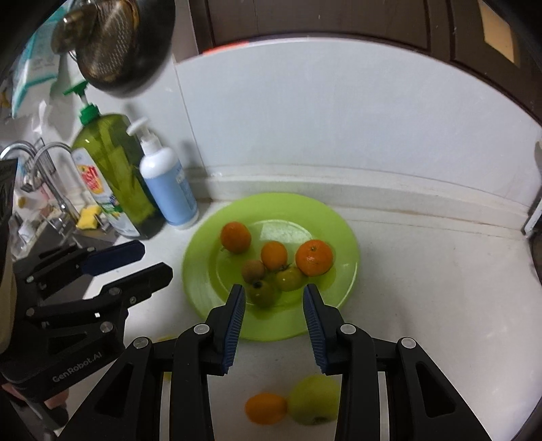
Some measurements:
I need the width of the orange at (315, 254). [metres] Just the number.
0.042

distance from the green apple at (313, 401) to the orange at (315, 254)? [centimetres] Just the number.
14.7

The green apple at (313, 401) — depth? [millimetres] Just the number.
117

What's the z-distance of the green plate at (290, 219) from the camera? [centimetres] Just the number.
30.1

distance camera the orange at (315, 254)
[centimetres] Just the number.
22.0

